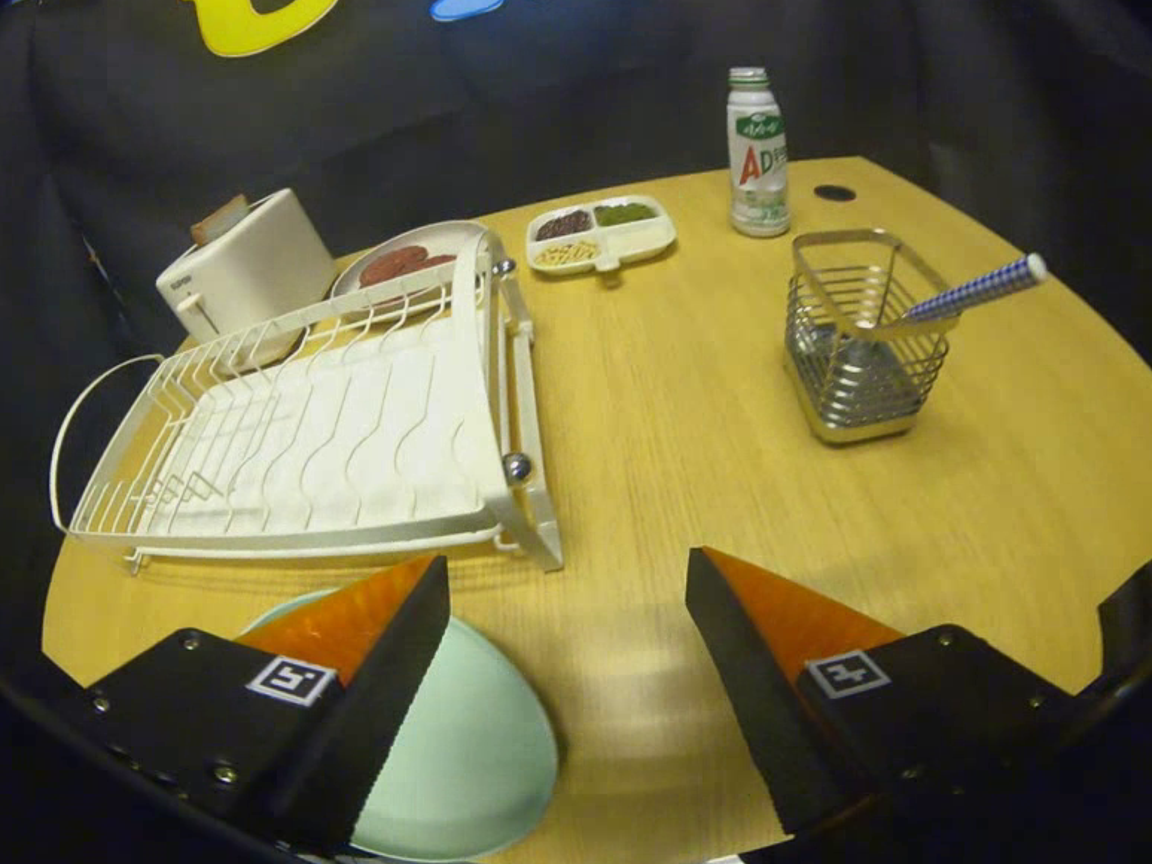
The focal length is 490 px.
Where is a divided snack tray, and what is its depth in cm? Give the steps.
Pixel: (603, 236)
Edge pixels: (527, 250), (673, 223)
Apparent size = √((673 - 527)² + (250 - 223)²) = 148 px
Real size ≈ 15.6 cm
Depth = focal length × real size / apparent size = 490 × 15.6 / 148 = 51.6 cm
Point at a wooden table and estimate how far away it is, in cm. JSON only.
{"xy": [679, 443], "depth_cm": 27.3}
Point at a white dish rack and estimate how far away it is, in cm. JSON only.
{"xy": [322, 443], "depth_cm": 33.3}
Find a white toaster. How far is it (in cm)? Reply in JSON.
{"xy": [249, 265], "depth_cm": 41.9}
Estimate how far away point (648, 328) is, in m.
0.366
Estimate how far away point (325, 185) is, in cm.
69.1
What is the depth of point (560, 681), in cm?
17.4
